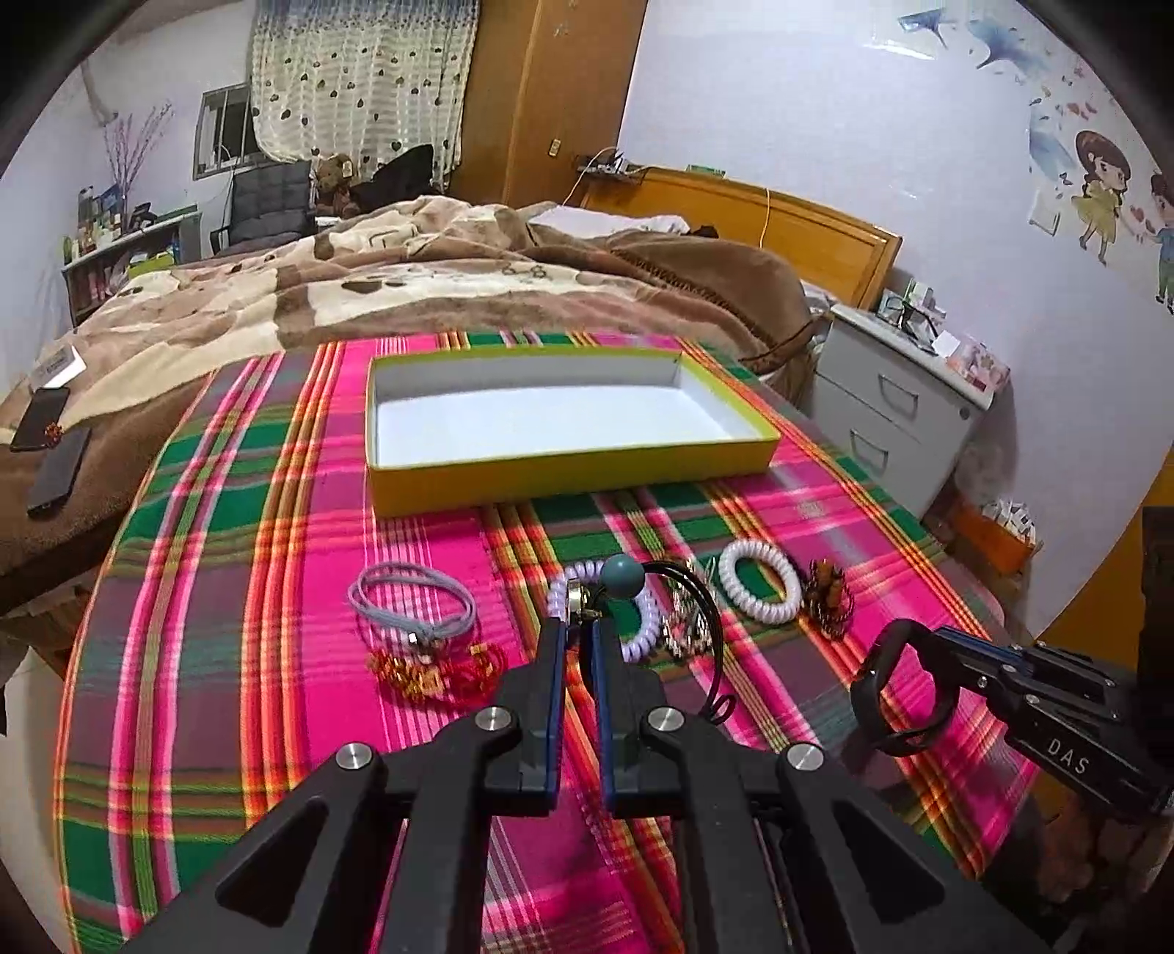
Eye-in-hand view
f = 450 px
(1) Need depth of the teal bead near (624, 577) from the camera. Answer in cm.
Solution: Around 13.6 cm.
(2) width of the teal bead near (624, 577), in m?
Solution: About 0.014 m, judging by the image.
